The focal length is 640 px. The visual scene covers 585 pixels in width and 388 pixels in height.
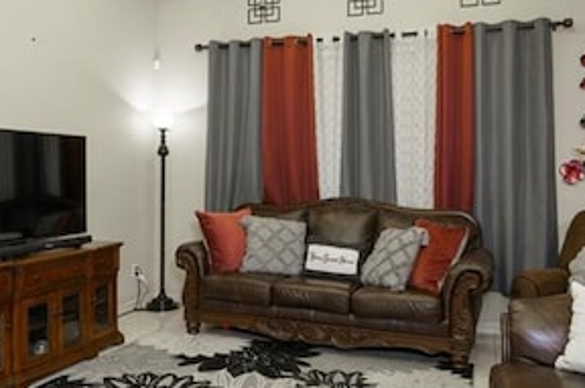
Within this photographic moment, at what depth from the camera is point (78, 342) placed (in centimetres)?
394

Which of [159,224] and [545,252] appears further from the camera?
[159,224]

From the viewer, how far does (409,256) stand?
434 cm

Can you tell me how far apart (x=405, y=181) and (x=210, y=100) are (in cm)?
177

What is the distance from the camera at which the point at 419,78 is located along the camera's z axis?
503 centimetres

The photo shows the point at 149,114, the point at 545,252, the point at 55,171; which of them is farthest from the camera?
the point at 149,114

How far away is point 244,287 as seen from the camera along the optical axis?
14.6 ft

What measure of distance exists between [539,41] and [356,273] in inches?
83.0

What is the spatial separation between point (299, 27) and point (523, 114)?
1.88 m

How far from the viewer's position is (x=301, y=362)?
4.12 m

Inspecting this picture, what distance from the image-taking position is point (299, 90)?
17.1ft

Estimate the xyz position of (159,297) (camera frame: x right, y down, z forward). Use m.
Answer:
(-1.14, 0.87, 5.38)

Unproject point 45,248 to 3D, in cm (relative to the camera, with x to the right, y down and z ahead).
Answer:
(-153, 34, 383)

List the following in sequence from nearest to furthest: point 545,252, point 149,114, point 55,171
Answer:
1. point 55,171
2. point 545,252
3. point 149,114

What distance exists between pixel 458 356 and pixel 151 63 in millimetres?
3496

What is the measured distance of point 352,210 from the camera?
488 centimetres

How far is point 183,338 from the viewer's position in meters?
4.56

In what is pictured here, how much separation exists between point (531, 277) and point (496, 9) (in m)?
2.14

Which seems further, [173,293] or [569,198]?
[173,293]

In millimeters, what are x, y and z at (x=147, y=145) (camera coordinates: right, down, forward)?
(-1304, -438, 5574)

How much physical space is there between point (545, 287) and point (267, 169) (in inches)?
91.2

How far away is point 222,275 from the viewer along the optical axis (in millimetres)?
4568

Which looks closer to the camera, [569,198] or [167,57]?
[569,198]
